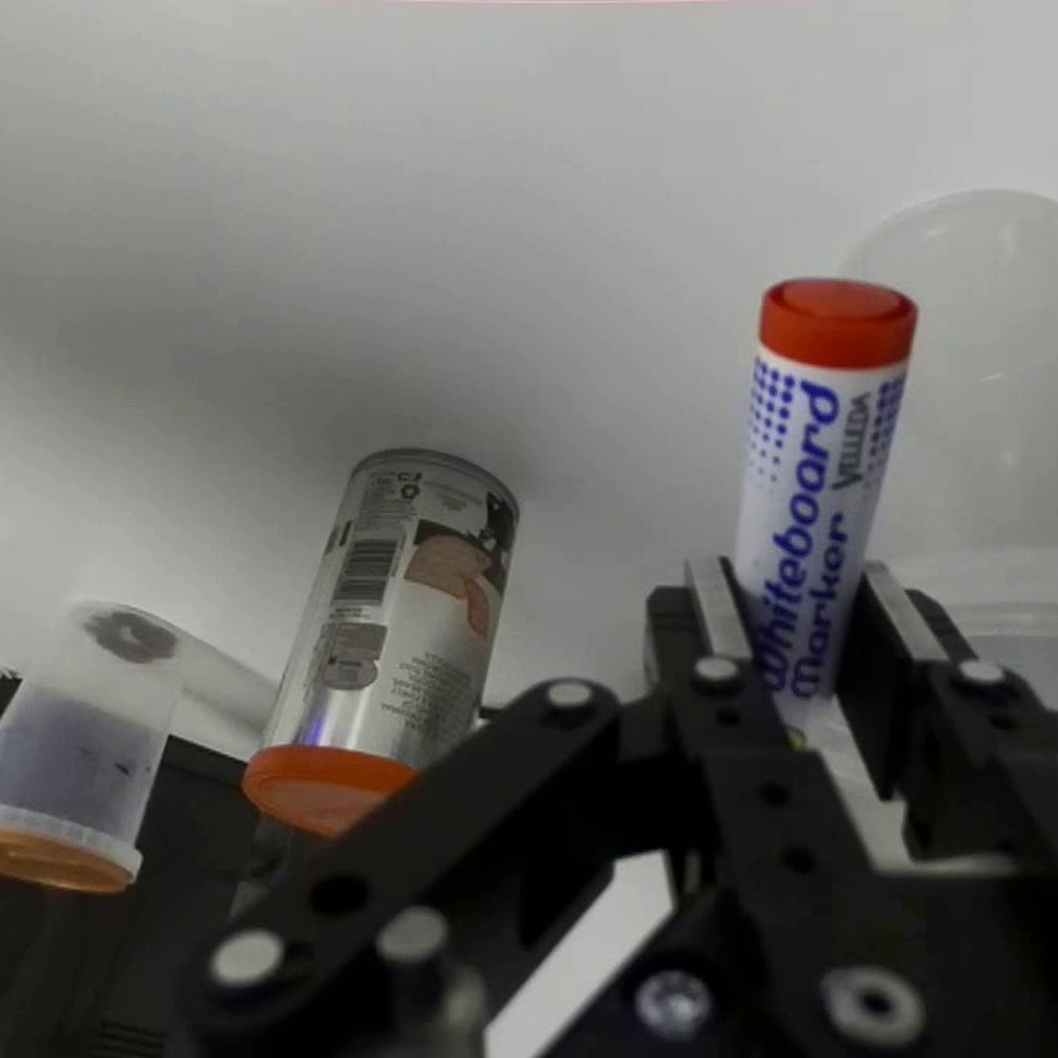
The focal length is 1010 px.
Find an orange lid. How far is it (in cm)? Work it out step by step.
Position in the image: (838, 321)
Opposite edges: (760, 324), (914, 324)
Apparent size = 914 - 760 = 154 px
Physical size ≈ 1.9 cm
Distance = focal length · physical size / apparent size = 1010 · 1.9 / 154 = 12.5 cm
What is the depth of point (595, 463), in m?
0.38
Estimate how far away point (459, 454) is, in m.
0.39
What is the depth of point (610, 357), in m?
0.33
